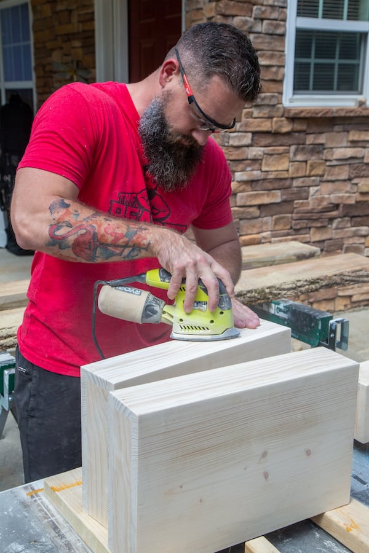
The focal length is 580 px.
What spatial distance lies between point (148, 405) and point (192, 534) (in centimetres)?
36

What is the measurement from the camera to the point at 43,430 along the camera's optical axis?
2086 millimetres

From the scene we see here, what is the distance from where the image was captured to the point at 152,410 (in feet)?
3.85

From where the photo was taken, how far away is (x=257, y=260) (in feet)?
16.1

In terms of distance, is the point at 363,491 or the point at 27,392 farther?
the point at 27,392

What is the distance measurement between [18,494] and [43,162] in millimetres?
951

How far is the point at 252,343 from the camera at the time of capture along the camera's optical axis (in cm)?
159

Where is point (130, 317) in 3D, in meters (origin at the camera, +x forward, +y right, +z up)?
(1.66, -0.16, -0.12)

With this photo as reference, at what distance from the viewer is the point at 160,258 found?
5.32 feet

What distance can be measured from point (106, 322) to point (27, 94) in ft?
19.9

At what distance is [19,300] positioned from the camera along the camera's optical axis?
3.79 m

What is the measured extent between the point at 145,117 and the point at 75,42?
485cm

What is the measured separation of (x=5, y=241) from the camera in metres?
6.62

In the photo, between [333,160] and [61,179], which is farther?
[333,160]

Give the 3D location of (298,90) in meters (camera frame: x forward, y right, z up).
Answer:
(5.34, 1.06, 1.73)

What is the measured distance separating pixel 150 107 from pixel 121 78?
4356 mm

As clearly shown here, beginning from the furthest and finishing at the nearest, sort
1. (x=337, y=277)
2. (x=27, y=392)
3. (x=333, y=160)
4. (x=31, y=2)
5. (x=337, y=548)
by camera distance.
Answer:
(x=31, y=2)
(x=333, y=160)
(x=337, y=277)
(x=27, y=392)
(x=337, y=548)

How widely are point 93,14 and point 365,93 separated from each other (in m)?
2.85

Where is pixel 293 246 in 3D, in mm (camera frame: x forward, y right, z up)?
(5340, 1012, 276)

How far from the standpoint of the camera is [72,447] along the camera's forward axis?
2.10 metres

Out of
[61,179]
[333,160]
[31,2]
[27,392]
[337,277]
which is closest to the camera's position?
[61,179]

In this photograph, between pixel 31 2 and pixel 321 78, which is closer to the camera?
pixel 321 78

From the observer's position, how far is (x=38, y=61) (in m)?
6.89
